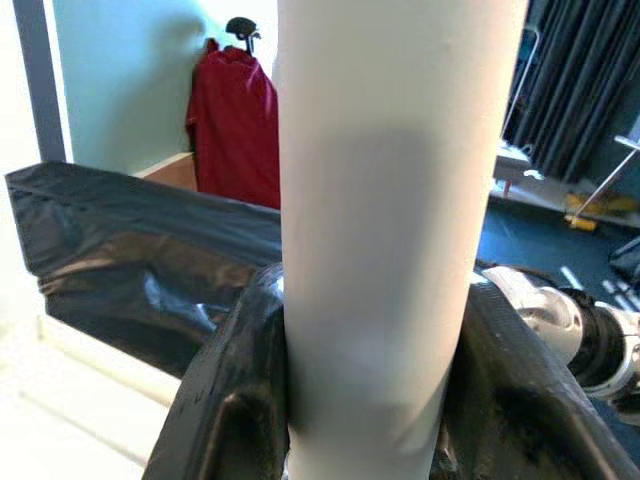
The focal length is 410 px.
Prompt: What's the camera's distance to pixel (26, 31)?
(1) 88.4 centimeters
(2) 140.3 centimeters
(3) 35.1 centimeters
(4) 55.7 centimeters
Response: 1

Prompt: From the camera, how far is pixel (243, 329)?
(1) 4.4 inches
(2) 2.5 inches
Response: 2

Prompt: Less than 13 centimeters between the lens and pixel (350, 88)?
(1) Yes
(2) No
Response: 1

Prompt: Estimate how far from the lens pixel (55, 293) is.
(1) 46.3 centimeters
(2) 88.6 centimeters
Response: 1

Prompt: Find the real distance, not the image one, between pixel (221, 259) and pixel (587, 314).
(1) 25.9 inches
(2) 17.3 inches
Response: 2

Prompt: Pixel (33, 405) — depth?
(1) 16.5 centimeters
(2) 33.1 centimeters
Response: 2

